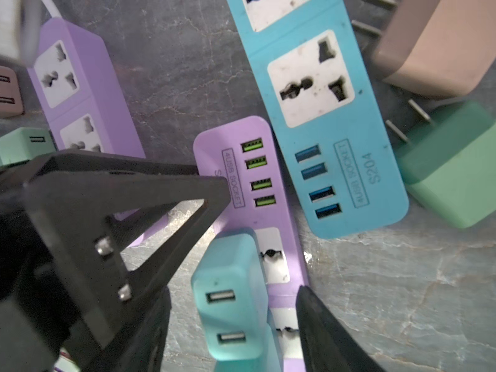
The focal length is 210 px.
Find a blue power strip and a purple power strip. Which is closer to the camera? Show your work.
Blue power strip: at (302, 50), depth ~ 10.4 cm
Purple power strip: at (221, 158), depth ~ 12.4 cm
Depths: 10.4 < 12.4
Answer: blue power strip
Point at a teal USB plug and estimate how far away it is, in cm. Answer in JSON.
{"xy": [228, 278], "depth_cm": 8.6}
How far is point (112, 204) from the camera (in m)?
0.076
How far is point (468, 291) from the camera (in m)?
0.127
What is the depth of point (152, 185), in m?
0.087
